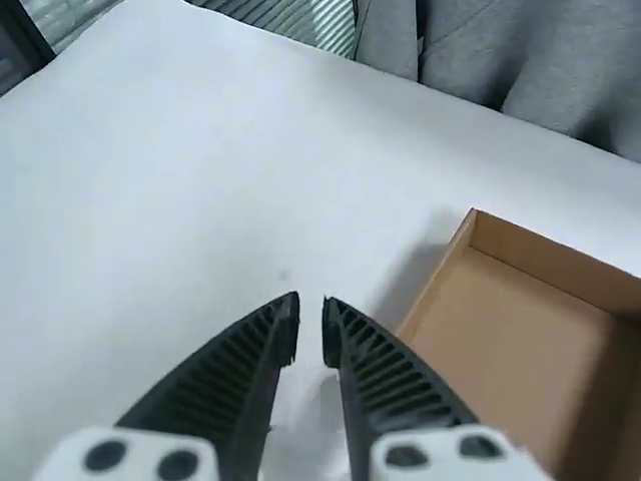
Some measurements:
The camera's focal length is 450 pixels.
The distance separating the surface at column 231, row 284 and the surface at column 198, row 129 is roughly 181 millimeters.
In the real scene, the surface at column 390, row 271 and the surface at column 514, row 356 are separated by 111 millimeters, point to point.
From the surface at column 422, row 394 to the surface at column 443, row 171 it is 346 millimeters.
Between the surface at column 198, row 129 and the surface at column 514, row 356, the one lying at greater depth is the surface at column 198, row 129.
